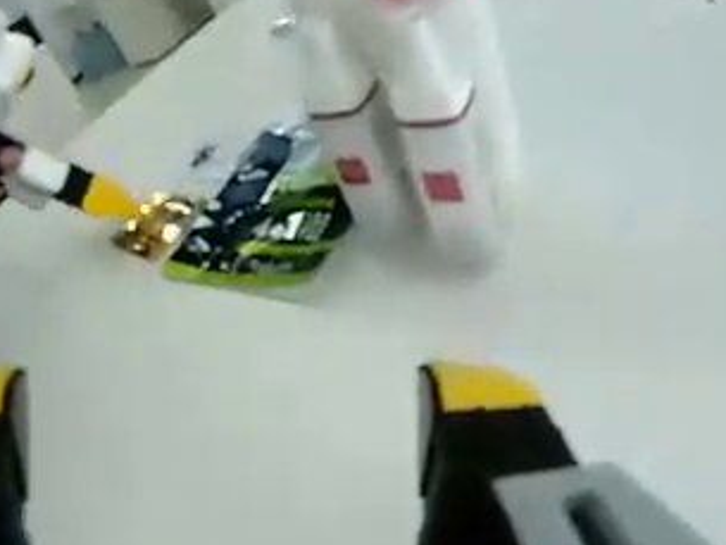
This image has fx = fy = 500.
the gold sachet located at <158, 224> z distance from camera = 33 centimetres.
point <98, 334> distance to camera = 27 centimetres.
point <141, 60> camera distance = 327 centimetres.
